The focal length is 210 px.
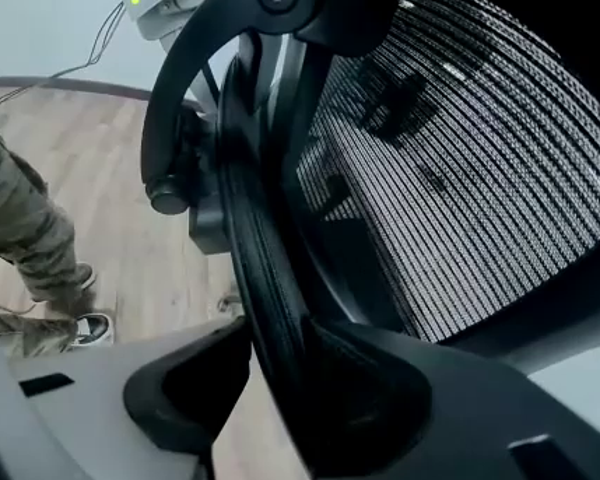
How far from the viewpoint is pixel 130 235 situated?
2.576 ft

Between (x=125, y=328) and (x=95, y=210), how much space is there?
567 millimetres

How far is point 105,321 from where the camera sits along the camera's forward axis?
596 millimetres

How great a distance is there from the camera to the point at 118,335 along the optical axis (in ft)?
2.021

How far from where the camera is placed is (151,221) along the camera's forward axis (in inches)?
33.91

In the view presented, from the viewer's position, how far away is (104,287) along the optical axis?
650 millimetres

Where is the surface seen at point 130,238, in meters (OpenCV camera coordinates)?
(-0.755, 0.014, 0.781)

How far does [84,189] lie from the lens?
721 millimetres

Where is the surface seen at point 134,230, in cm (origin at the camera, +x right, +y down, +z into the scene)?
(-75.4, -2.5, 80.4)

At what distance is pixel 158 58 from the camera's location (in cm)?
90.7

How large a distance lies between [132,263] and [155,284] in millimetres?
142

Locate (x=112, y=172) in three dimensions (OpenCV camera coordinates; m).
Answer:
(-0.995, -0.332, 0.834)

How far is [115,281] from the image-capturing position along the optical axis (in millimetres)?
683

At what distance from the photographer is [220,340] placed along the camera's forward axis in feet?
0.250
